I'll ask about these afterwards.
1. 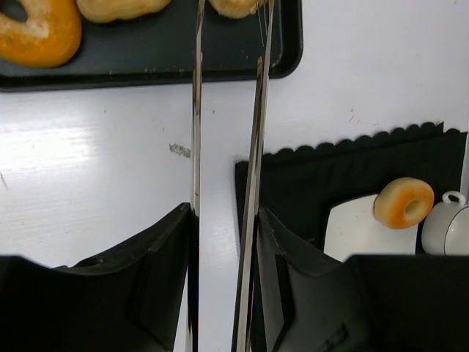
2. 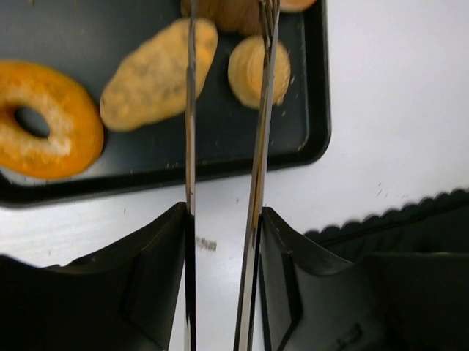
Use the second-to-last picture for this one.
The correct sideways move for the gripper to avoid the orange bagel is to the left.
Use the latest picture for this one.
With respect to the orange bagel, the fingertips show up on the right side of the frame.
